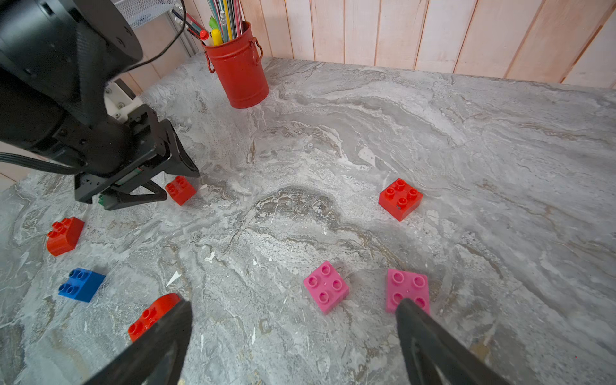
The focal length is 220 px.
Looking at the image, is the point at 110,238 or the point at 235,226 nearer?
the point at 235,226

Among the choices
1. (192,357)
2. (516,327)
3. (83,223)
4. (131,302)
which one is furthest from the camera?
(83,223)

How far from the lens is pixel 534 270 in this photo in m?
0.191

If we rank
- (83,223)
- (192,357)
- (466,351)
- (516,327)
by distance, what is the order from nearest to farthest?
(466,351) → (516,327) → (192,357) → (83,223)

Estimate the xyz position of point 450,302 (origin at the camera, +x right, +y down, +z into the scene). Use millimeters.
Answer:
(139, 94, 192)

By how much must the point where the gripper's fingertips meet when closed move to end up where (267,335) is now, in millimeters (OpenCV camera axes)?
(-29, 83, 116)

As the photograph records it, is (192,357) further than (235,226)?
No

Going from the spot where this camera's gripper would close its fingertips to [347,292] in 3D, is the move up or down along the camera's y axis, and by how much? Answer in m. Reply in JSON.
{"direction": "down", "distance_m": 0.040}

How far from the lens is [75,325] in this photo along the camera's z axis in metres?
0.265

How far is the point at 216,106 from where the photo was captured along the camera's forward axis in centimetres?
50.1

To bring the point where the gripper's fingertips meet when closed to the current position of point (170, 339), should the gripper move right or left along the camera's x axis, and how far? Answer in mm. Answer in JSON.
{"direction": "left", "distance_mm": 47}

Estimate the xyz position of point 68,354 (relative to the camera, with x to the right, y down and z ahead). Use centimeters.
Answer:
(-26.1, 17.6, 24.6)

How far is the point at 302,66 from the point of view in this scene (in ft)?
1.688

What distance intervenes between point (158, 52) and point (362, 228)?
790mm

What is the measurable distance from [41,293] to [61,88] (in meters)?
0.325

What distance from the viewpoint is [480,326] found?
178mm

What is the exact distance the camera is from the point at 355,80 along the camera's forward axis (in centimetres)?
42.8

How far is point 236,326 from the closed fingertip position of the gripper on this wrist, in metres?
0.162

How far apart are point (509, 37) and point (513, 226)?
273 mm

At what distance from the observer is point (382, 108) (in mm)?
361

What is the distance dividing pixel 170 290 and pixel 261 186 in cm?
16.9

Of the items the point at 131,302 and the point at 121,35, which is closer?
the point at 121,35

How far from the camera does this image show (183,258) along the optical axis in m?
0.285

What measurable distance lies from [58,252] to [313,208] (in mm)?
408

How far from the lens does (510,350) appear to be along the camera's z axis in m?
0.166

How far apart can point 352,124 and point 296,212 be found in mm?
174

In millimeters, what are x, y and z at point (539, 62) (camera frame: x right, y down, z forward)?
(350, -170, 307)
